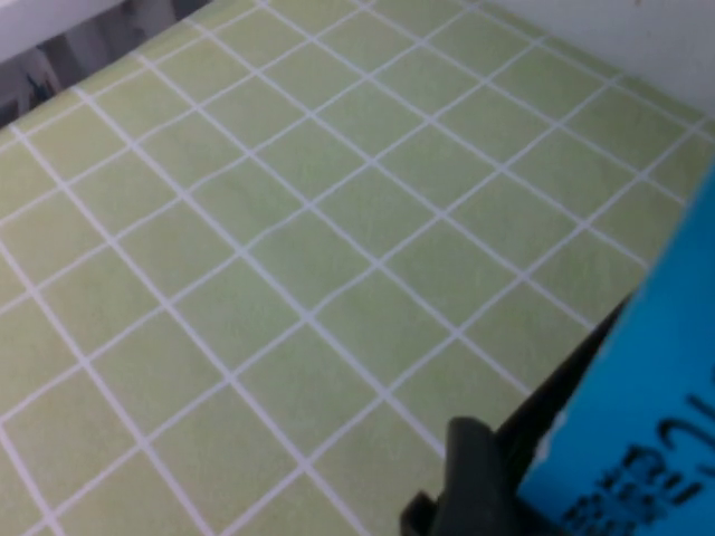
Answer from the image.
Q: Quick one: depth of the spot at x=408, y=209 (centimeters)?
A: Around 30.6 cm.
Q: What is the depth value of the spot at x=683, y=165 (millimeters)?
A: Around 309 mm.
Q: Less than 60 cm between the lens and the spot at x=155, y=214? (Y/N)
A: Y.
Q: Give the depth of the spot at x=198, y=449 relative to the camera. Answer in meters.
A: Around 0.252 m.
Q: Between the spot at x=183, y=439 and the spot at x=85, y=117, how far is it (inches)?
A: Around 7.6 in.
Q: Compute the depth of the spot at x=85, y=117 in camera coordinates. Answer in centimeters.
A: Around 35.8 cm.
